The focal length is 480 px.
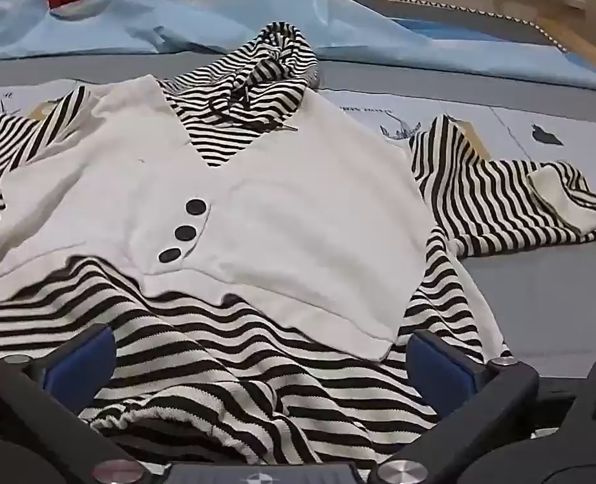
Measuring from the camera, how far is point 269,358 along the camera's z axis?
0.321 meters

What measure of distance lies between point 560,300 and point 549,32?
4.126 ft

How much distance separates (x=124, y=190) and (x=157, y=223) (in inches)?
2.87

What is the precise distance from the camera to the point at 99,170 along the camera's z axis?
0.522m

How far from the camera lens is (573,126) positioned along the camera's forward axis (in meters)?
0.742

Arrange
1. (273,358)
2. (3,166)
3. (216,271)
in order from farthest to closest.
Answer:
(3,166)
(216,271)
(273,358)

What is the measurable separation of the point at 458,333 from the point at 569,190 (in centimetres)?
30.9

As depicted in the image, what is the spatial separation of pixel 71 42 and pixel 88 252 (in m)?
0.724

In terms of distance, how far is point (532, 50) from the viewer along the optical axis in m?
1.051

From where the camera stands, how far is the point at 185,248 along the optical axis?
1.396ft

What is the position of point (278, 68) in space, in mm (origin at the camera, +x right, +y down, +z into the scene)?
(-28, -264, 705)

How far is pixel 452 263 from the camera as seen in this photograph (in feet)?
1.322

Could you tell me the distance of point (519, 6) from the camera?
1334 millimetres

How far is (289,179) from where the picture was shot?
527mm

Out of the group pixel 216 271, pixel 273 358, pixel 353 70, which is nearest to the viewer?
pixel 273 358

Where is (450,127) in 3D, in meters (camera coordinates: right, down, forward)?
(0.185, -0.135, 0.549)

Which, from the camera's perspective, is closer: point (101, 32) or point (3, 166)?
point (3, 166)

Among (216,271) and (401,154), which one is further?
(401,154)

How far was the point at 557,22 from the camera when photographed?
1323 millimetres

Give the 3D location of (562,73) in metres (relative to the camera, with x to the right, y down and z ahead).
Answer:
(0.610, -0.374, 0.934)

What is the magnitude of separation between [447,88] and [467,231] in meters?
0.443

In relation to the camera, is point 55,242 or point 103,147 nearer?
point 55,242

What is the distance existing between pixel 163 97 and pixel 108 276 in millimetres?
376
